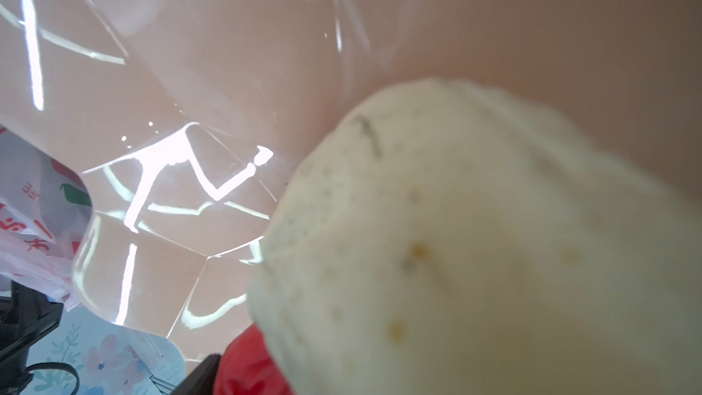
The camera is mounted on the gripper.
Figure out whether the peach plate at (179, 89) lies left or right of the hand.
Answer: Should be left.
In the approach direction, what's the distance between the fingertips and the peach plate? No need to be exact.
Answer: Around 3 centimeters to go.
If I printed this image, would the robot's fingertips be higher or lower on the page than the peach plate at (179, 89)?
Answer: The robot's fingertips are lower in the image.
